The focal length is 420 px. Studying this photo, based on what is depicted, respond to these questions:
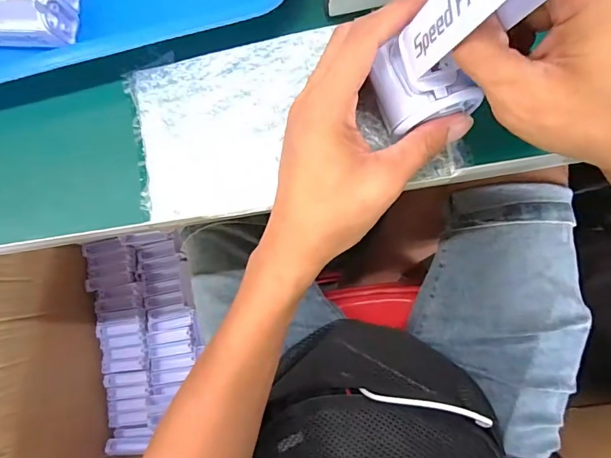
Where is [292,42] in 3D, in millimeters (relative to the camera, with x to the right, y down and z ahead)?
(-10, -136, 309)

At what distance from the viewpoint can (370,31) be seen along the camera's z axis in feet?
0.731

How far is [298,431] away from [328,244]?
22.3 cm

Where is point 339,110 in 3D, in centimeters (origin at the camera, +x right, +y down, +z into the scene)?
(1.8, -6.3, 22.5)

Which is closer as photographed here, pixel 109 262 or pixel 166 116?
pixel 166 116

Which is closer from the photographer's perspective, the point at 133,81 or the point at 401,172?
the point at 401,172

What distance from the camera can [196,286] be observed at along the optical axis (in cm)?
55.7

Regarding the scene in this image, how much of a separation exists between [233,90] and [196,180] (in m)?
0.072

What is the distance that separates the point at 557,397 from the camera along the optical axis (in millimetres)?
441

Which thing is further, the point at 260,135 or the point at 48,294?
the point at 48,294

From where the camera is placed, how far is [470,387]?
428 mm

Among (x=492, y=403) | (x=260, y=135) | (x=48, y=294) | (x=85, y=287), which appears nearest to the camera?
(x=260, y=135)

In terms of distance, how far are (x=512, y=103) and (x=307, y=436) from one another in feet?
1.048

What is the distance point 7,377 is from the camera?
2.409ft

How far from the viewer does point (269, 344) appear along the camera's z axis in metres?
0.270

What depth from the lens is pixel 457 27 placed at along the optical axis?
0.602 ft

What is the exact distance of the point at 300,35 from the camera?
310 millimetres

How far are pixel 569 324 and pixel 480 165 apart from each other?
0.844ft

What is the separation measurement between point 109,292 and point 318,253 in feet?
2.954

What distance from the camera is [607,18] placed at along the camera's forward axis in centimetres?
16.3

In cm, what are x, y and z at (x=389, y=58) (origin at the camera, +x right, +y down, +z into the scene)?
(4.9, -10.0, 25.1)

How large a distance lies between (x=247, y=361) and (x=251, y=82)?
195mm

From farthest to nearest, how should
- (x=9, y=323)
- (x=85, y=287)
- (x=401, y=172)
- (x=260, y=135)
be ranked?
(x=85, y=287)
(x=9, y=323)
(x=260, y=135)
(x=401, y=172)
